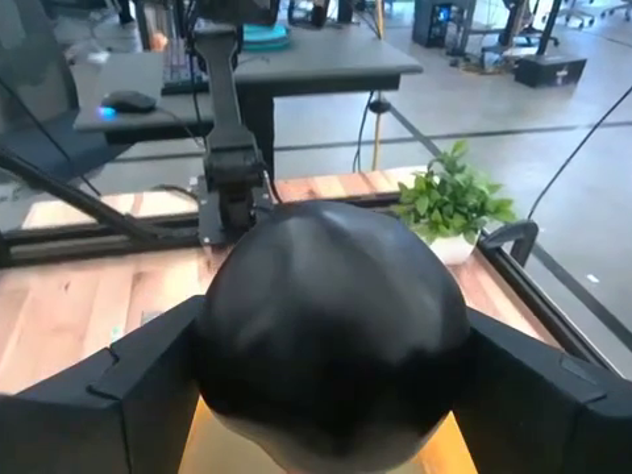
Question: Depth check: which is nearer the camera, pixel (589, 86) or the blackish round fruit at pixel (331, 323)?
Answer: blackish round fruit at pixel (331, 323)

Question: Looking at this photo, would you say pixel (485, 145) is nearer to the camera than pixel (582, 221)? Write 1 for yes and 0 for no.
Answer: 0

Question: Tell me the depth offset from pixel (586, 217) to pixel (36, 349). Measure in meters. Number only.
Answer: -1.79

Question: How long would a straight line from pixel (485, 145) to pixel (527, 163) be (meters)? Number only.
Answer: 0.31

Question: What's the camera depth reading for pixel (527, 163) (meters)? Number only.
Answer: 2.72

